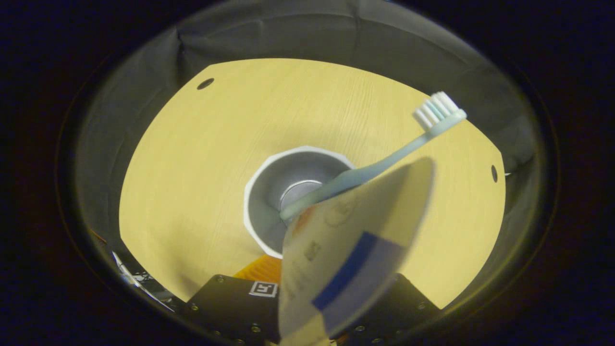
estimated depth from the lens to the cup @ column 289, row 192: 0.16 metres
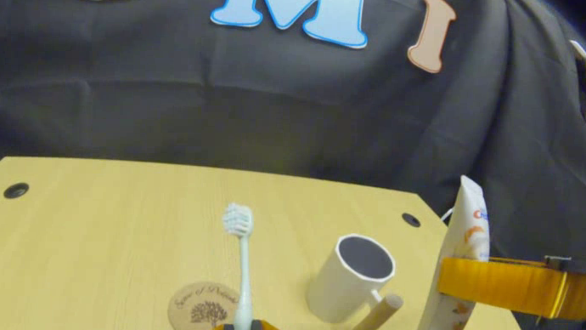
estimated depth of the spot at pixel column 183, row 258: 0.35 metres
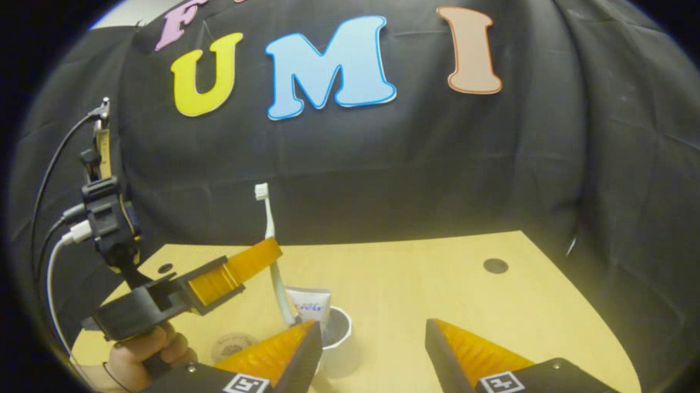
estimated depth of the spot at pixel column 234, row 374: 0.06 metres
